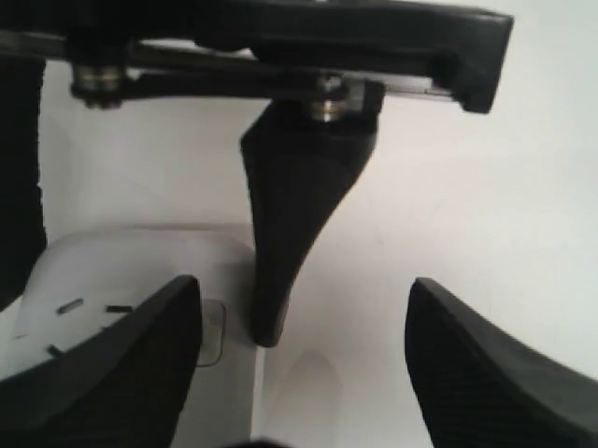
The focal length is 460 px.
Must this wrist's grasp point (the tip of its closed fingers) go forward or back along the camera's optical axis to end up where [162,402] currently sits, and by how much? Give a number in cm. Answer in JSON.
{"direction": "back", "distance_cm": 2.7}

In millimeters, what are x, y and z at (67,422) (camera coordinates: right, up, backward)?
(-27, -26, -55)

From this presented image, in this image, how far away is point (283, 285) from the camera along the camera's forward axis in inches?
4.48

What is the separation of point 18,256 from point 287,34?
0.350ft

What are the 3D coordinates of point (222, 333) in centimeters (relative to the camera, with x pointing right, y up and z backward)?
(-2.2, -3.8, -13.5)

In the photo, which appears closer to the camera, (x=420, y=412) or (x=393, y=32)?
(x=393, y=32)

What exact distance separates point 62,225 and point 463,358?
14.9cm

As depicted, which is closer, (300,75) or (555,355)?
(300,75)

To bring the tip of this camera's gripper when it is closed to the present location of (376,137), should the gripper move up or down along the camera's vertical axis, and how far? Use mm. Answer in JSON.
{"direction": "up", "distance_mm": 47}

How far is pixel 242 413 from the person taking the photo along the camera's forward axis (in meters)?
0.13

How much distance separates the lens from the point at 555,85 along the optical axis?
212 mm

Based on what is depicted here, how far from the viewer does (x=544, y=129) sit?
201 mm

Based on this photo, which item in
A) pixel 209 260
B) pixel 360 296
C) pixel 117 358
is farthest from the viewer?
pixel 360 296

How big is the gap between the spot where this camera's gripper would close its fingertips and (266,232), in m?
0.03

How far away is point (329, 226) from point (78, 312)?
0.09m

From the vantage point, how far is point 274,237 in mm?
102

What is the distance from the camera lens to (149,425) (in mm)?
85

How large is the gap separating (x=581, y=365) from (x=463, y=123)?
0.10 metres

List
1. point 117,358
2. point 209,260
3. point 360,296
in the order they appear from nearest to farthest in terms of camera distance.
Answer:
1. point 117,358
2. point 209,260
3. point 360,296

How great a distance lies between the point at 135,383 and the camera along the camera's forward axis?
0.08 meters

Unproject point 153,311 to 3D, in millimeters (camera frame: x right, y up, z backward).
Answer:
(-29, -22, -94)

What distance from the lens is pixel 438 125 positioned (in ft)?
0.65

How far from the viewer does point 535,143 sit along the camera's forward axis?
0.649 feet

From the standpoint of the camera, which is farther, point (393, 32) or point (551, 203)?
point (551, 203)

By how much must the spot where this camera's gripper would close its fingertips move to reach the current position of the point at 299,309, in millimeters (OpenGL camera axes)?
(-1, -3, -43)

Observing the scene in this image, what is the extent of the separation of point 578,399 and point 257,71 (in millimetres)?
75

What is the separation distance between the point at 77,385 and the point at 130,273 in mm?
78
